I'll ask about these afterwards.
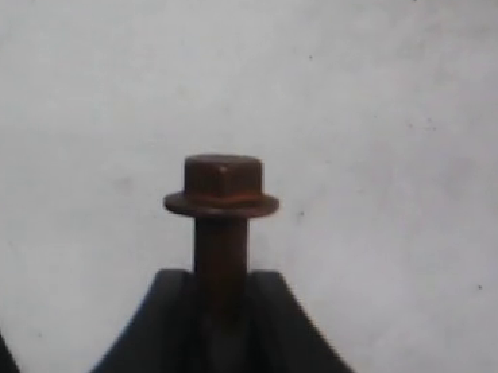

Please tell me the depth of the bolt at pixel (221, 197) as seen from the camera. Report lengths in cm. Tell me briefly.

It's about 10.9 centimeters away.

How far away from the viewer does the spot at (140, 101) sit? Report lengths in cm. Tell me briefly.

The depth is 26.9 centimeters.

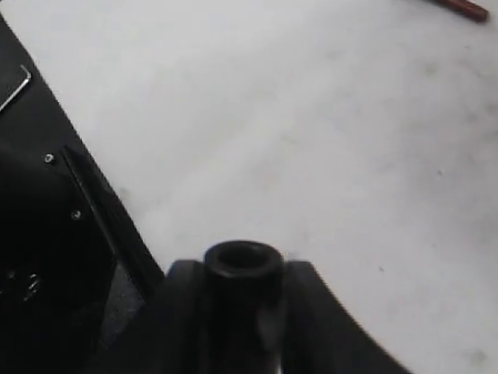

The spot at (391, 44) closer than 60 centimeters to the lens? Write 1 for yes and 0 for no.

1

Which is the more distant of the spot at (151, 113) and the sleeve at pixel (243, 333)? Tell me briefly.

The spot at (151, 113) is further away.

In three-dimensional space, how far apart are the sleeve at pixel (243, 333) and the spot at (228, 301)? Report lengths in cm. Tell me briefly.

0.7 centimeters or so.

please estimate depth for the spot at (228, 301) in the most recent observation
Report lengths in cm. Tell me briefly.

10.7 centimeters, roughly.

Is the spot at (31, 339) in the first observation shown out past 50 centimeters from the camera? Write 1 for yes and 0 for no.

0

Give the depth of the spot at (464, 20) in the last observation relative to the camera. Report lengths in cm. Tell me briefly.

Depth: 36.7 centimeters.

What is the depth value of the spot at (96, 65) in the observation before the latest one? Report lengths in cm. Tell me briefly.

It's roughly 26.6 centimeters from the lens.

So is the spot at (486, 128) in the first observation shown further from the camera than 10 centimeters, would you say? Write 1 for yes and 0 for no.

1

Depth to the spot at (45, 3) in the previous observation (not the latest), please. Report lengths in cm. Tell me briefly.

That's 26.2 centimeters.

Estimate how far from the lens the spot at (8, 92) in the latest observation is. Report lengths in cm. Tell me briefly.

I'd say 56.9 centimeters.

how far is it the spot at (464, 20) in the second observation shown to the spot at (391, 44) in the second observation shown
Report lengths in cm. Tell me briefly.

Around 5.0 centimeters, point to point.

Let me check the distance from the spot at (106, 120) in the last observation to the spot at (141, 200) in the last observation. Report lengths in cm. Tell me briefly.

~9.8 centimeters

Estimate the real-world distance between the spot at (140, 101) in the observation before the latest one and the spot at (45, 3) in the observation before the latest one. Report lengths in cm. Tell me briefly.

5.5 centimeters

